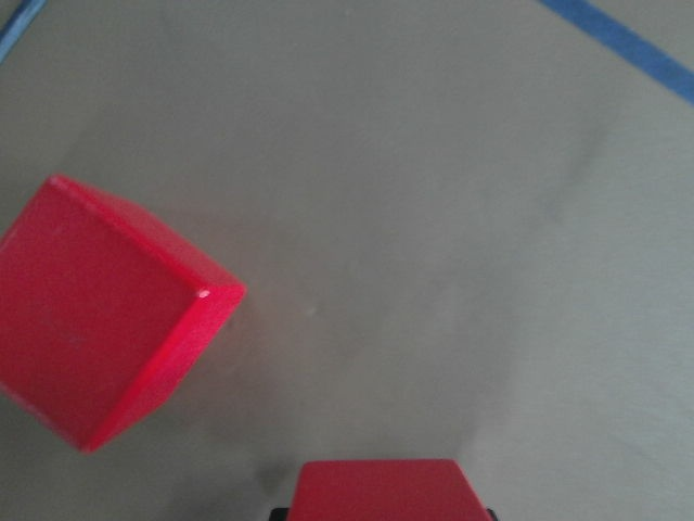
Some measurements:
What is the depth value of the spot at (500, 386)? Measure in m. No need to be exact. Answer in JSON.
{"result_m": 0.17}

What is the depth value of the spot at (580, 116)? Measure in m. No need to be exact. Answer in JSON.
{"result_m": 0.18}

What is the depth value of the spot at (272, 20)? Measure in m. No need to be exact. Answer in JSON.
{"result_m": 0.18}

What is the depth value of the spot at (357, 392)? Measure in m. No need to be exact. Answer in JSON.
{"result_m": 0.17}

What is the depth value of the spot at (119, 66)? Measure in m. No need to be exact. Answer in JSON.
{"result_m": 0.18}

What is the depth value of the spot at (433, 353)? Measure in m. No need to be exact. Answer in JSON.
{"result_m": 0.17}

